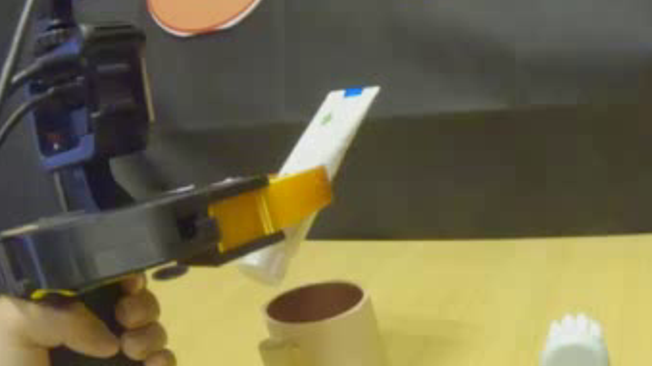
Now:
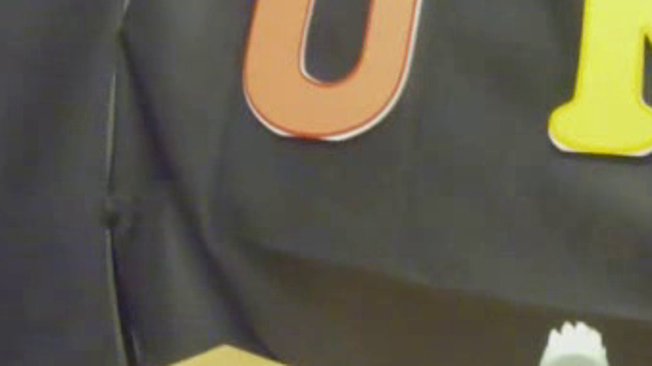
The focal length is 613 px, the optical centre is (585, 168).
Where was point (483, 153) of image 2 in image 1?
[340, 6]
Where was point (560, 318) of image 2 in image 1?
[419, 126]
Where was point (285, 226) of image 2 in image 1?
[198, 107]
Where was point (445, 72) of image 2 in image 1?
out of view
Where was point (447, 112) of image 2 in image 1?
out of view
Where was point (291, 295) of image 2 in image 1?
[211, 166]
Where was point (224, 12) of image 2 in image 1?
out of view
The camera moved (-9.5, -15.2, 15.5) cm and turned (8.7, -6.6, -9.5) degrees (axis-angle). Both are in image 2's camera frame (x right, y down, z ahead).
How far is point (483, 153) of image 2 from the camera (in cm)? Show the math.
In image 1: (340, 6)
Lens distortion: too large to triangulate
Estimated depth ≈ 67.4 cm
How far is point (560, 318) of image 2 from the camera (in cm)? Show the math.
In image 1: (419, 126)
Lens distortion: too large to triangulate
Estimated depth ≈ 63.8 cm
